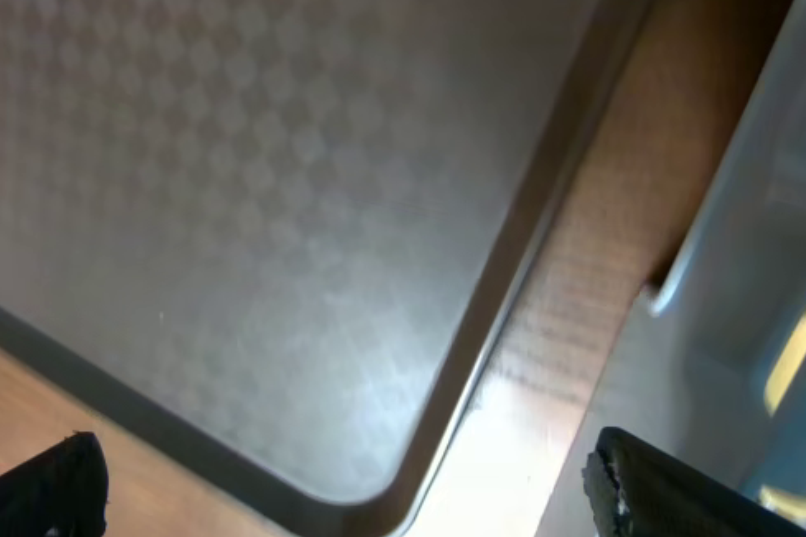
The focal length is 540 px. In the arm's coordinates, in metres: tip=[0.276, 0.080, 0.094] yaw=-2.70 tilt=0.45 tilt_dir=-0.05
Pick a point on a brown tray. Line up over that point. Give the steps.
Brown tray: pixel (213, 186)
Going straight down, the gripper lands at: (457, 321)
Gap right in the picture ≈ -0.103 m
Gap up in the picture ≈ 0.044 m
Picture right, in the arm's axes = (cos(yaw), sin(yaw)) = (cos(-2.70), sin(-2.70)) = (-0.904, -0.427)
Picture up, in the arm's axes = (-sin(yaw), cos(yaw)) = (0.427, -0.904)
Move = gap right × picture right + gap up × picture up = -0.103 × (-0.904, -0.427) + 0.044 × (0.427, -0.904) = (0.112, 0.004) m
Goal = tip + move = (0.276, 0.080) + (0.112, 0.004) = (0.388, 0.084) m
Distance to move = √(0.112² + 0.004²) = 0.112 m
Lined up before the move (within 0.02 m)? 0.112 ≥ 0.02, so no
